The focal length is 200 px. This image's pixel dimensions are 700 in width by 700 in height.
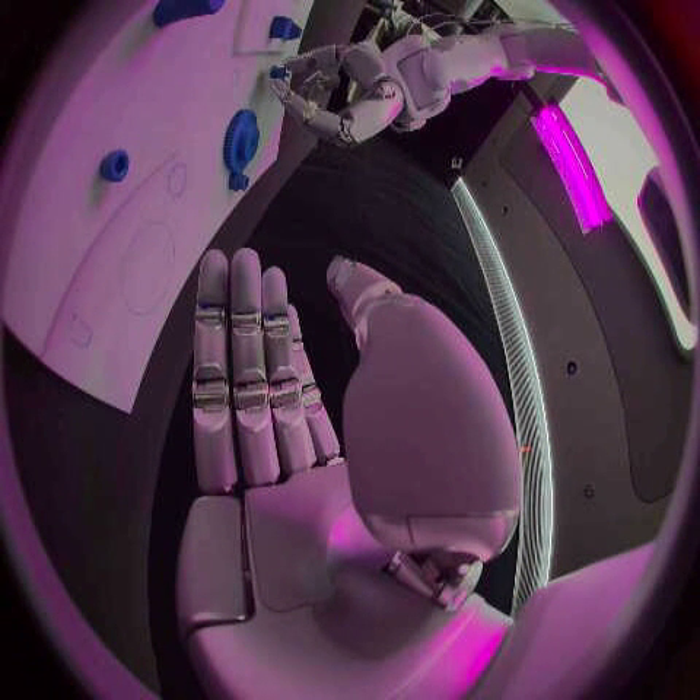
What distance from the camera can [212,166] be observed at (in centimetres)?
13.4

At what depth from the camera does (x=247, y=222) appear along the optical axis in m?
0.30

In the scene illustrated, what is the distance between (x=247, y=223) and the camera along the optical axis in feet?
1.01

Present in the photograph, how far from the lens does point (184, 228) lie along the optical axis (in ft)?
0.44

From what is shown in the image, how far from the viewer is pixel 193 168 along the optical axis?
0.11 m

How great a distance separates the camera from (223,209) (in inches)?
7.62

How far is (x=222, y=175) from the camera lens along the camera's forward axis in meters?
0.16
